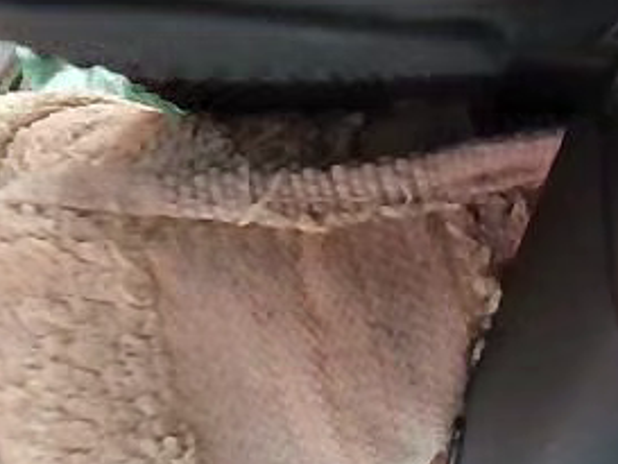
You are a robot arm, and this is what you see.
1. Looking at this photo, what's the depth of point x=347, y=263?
That's 3.1 in.
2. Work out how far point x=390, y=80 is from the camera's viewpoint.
Maybe 3.1 in.
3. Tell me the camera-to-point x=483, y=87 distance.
Its depth is about 2.9 in.
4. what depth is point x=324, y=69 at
It's roughly 2.7 in from the lens.
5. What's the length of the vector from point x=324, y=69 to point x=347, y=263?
About 0.9 in.
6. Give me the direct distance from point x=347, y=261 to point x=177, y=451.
Roughly 1.2 in.
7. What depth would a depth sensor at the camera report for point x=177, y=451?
Around 3.3 in.
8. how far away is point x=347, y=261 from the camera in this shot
Maybe 3.1 in.
